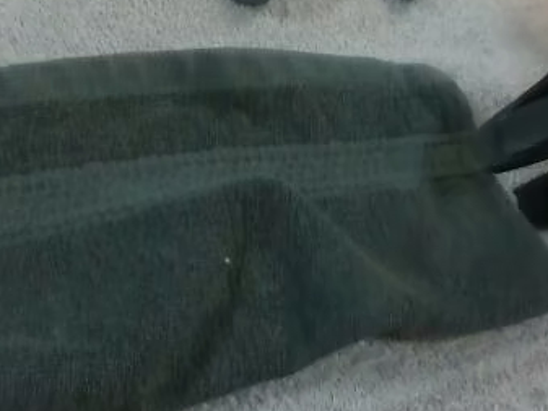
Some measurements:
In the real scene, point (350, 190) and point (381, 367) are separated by 86 mm, point to point.
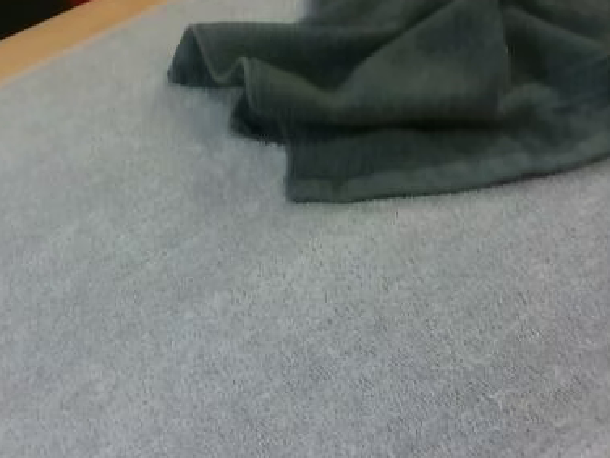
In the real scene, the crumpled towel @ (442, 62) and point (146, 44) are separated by 198 mm, point to point.
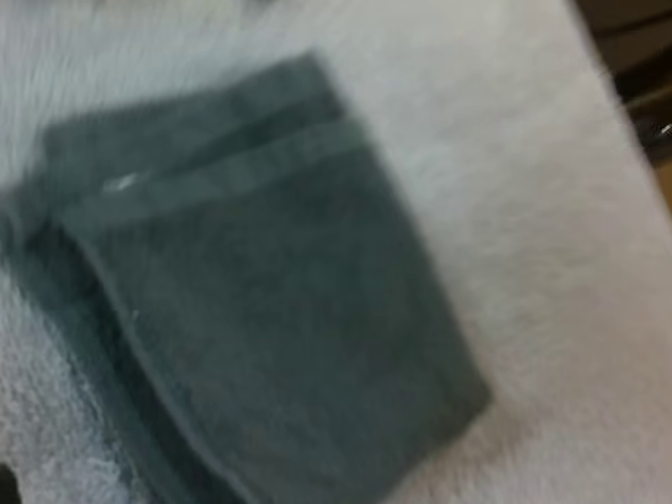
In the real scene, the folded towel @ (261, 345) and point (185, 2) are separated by 140 mm, point to point.
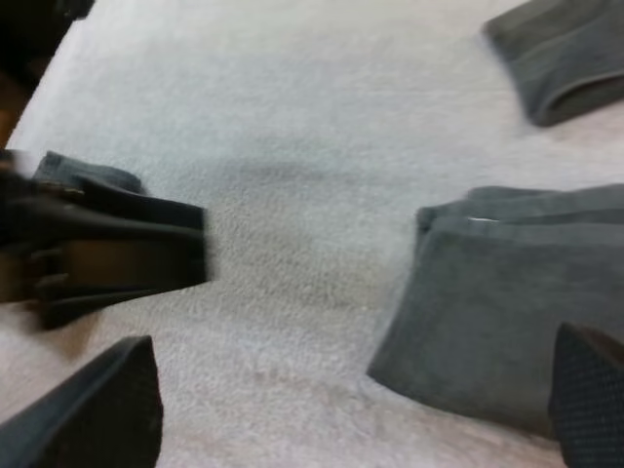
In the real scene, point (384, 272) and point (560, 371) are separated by 322 mm, point to point.
